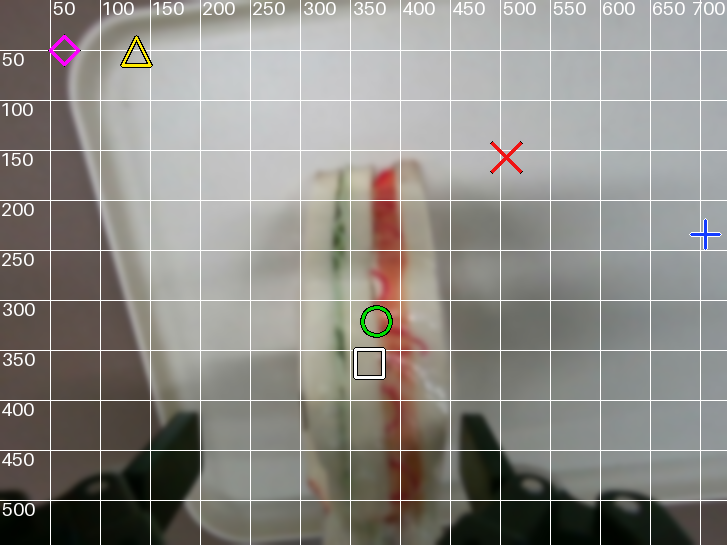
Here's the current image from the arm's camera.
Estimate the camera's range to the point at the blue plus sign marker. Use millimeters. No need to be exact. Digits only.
207

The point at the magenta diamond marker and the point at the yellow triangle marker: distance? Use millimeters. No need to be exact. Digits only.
34

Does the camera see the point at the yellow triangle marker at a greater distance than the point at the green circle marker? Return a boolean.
True

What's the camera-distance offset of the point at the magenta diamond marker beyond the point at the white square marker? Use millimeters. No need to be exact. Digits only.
53

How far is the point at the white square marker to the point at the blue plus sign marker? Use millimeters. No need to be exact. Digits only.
182

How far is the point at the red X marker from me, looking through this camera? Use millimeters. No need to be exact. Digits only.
198

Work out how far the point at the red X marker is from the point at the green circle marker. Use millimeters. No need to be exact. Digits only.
108

